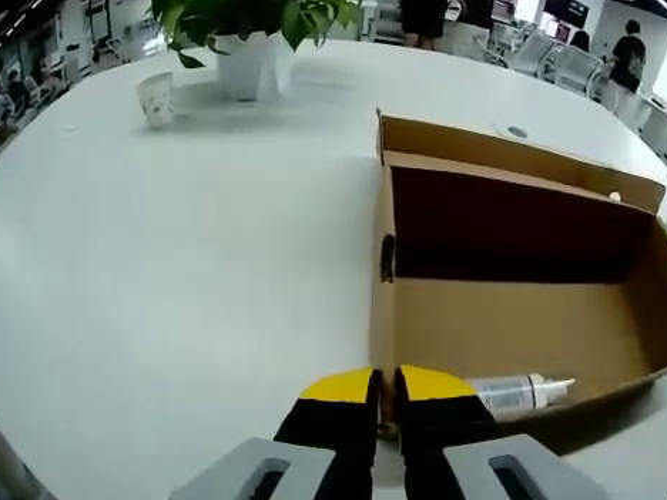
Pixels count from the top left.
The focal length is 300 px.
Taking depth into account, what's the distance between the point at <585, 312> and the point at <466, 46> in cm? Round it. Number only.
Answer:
282
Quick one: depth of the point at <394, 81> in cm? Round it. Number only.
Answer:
55
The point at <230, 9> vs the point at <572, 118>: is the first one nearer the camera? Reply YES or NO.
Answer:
YES
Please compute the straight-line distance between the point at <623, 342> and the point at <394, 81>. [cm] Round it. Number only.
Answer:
60
